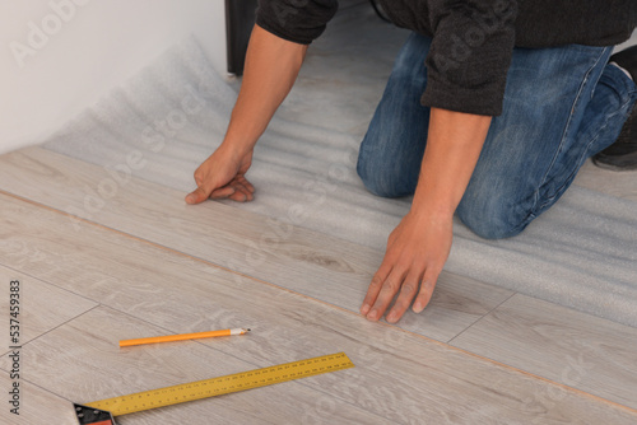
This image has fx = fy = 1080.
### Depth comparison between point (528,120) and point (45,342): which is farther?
point (528,120)

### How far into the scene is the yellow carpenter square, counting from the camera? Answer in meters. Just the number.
1.16

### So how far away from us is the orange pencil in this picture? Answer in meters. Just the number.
1.23

